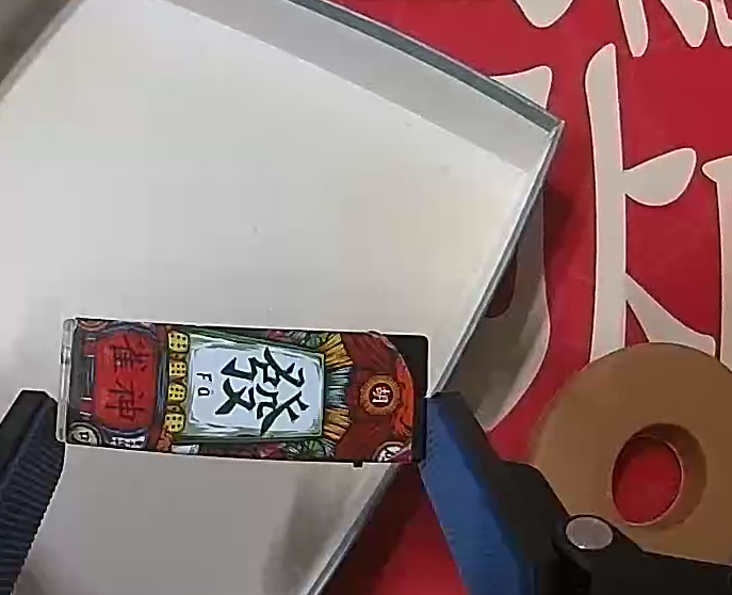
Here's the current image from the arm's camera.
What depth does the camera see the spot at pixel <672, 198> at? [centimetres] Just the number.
22.5

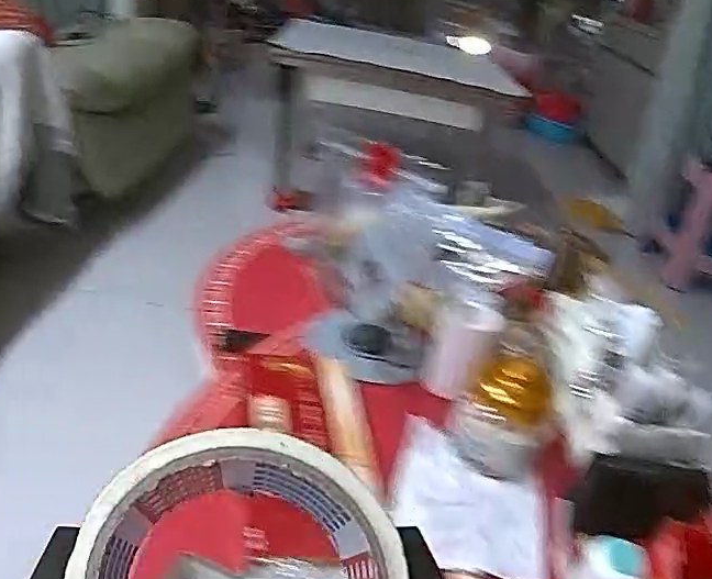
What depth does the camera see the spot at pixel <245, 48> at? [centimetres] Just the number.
368.1

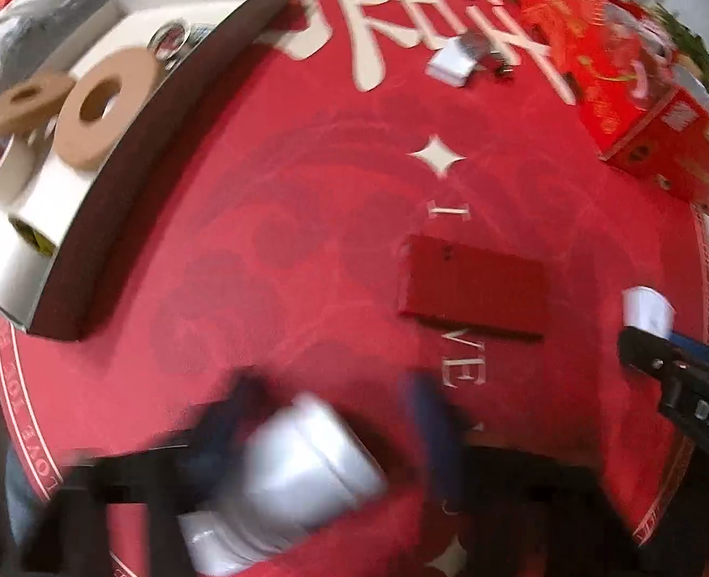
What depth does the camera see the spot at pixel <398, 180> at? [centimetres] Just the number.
15.0

